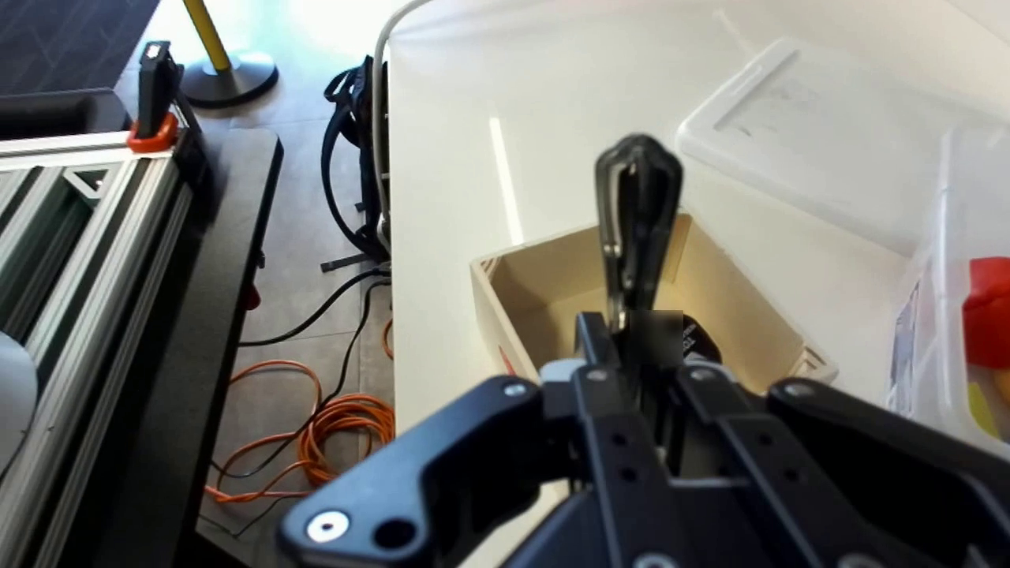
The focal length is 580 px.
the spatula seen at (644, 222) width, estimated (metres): 0.02
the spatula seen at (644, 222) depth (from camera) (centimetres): 14
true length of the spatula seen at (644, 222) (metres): 0.04
